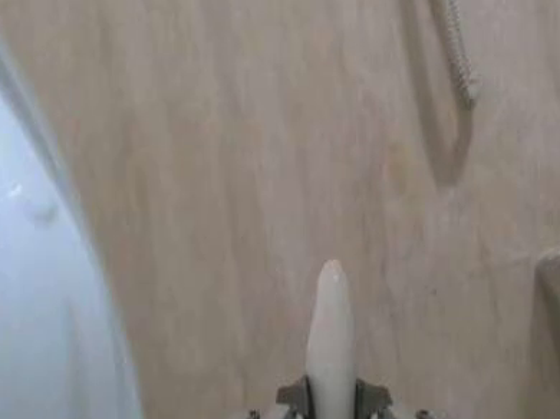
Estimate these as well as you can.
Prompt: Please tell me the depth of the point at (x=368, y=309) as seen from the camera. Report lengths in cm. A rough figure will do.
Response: approx. 54 centimetres

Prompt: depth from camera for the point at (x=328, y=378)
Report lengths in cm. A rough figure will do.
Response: approx. 18 centimetres

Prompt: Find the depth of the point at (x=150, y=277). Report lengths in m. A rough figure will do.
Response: approx. 0.59 metres

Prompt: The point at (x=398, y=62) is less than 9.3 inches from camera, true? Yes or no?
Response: no

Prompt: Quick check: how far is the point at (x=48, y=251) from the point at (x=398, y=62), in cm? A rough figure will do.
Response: approx. 42 centimetres

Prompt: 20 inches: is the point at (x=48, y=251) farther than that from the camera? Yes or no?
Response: no

